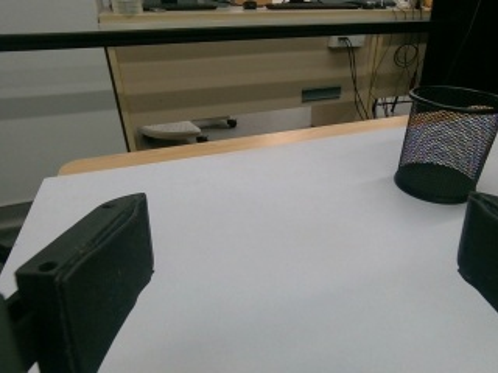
The overall length of the cup seen at (456, 112) works out to 13 cm.
In camera coordinates, the cup seen at (456, 112) has a depth of 29 cm.
